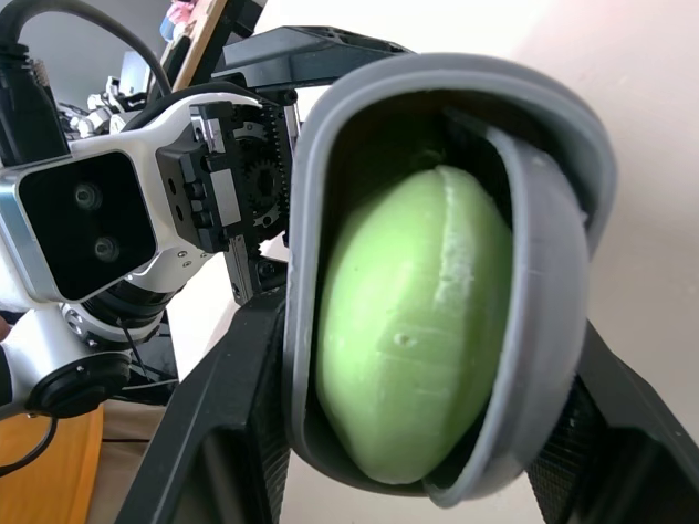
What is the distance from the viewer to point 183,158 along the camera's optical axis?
139 mm

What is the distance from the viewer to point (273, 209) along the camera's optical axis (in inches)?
6.28

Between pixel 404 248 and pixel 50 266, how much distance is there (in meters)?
0.115

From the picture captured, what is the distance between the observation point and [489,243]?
57 millimetres

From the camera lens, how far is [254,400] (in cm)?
6.0

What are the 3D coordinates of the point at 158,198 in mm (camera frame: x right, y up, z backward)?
(-67, 22, -151)

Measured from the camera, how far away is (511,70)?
0.058 metres

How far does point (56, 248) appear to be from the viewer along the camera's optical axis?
0.407 feet

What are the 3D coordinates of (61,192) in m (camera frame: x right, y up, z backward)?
(-0.084, 0.020, -0.125)

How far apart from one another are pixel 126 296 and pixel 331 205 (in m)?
0.270

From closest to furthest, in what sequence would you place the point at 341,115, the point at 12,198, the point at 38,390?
the point at 341,115, the point at 12,198, the point at 38,390

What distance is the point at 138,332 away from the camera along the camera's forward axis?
318 mm

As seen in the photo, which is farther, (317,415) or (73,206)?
(73,206)

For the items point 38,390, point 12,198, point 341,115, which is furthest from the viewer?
point 38,390

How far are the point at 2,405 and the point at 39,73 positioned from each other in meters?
0.286

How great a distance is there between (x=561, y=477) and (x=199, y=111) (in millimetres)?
137

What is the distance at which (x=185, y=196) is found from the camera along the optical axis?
145 millimetres

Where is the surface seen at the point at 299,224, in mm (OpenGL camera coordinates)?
(-7, 5, -63)

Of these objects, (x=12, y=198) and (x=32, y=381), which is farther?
(x=32, y=381)

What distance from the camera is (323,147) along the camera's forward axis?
60mm

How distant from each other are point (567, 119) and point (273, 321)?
0.176 feet

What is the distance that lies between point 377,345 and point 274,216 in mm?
113

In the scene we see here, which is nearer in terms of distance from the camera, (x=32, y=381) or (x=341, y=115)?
(x=341, y=115)
